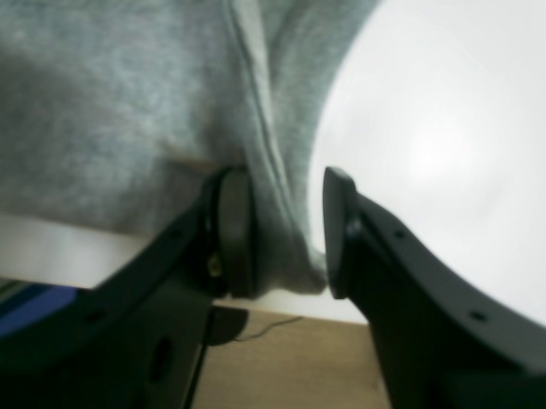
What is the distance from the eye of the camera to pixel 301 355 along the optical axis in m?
1.008

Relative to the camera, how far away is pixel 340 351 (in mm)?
1014

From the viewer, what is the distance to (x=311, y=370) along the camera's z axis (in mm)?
1018

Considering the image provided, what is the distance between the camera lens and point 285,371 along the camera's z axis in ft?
3.322

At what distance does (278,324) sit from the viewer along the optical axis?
99.3 centimetres

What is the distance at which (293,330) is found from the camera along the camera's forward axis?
0.996 m

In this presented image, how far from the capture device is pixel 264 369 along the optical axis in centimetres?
100.8

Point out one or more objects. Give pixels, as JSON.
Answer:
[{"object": "shirt", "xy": [66, 113]}]
